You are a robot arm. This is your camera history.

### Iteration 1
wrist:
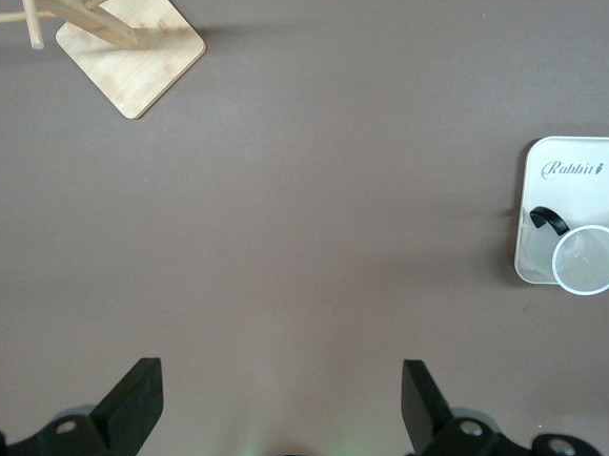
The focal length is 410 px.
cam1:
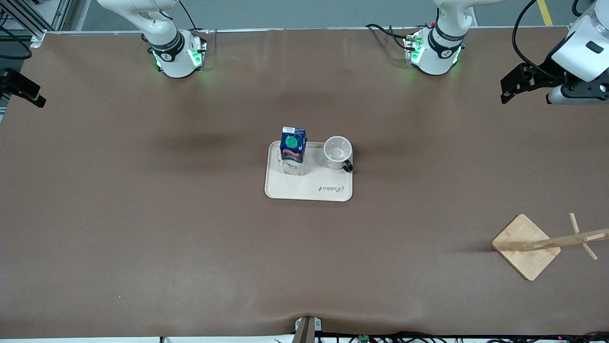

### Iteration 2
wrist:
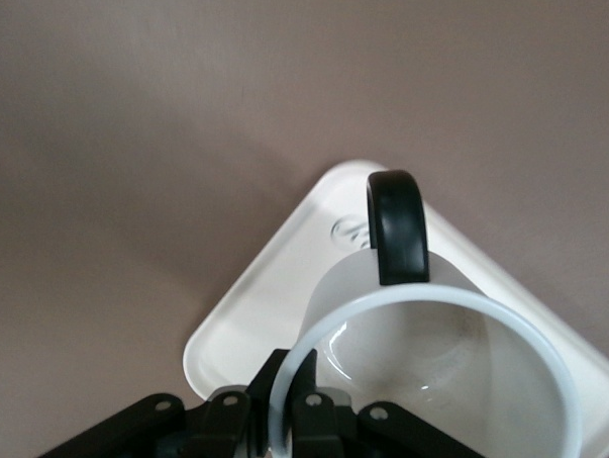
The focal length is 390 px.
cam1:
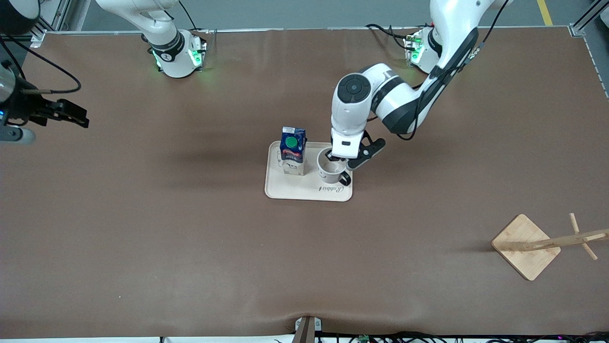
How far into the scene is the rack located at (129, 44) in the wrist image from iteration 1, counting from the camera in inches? I'd say 22.4 inches.
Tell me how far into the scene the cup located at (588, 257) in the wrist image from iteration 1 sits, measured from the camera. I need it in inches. That's 23.4 inches.
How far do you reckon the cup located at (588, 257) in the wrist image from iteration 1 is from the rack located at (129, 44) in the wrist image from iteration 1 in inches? approx 28.8 inches
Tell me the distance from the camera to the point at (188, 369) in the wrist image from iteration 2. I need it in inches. 11.7 inches from the camera.
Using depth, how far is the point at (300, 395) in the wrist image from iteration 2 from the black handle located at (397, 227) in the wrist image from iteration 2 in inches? About 2.4 inches apart.
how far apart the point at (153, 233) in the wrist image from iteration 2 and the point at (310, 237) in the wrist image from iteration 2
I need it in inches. Close to 4.8 inches.
